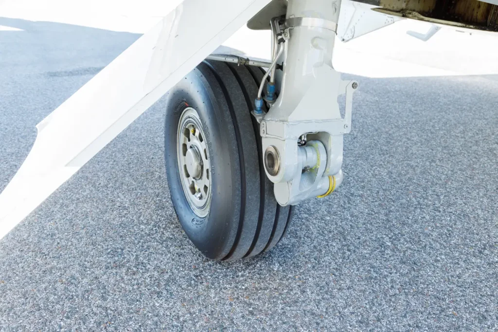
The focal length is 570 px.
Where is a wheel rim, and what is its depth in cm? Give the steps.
Position in the image: (194, 162)
Edge pixels: (187, 107), (202, 216)
Span in pixels = √((202 − 187)² + (216 − 107)²) = 110 px
Actual span ≈ 32.8 cm
Depth = focal length × actual span ÷ span in pixels = 570 × 32.8 ÷ 110 = 170.0 cm
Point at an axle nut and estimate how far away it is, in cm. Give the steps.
Position in the image: (272, 160)
Edge pixels: (271, 145), (273, 175)
Span in pixels = √((273 − 271)² + (175 − 145)²) = 30 px
Actual span ≈ 7.7 cm
Depth = focal length × actual span ÷ span in pixels = 570 × 7.7 ÷ 30 = 146.3 cm
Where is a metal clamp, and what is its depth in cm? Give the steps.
Position in the image: (311, 23)
Edge pixels: (285, 21), (336, 25)
Span in pixels = √((336 − 285)² + (25 − 21)²) = 51 px
Actual span ≈ 12.2 cm
Depth = focal length × actual span ÷ span in pixels = 570 × 12.2 ÷ 51 = 136.4 cm
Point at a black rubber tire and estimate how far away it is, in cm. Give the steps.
Position in the image: (228, 160)
Edge pixels: (207, 60), (240, 257)
Span in pixels = √((240 − 207)² + (257 − 60)²) = 200 px
Actual span ≈ 53.1 cm
Depth = focal length × actual span ÷ span in pixels = 570 × 53.1 ÷ 200 = 151.3 cm
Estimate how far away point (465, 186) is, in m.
2.18
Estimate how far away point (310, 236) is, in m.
1.80
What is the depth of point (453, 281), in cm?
163.3
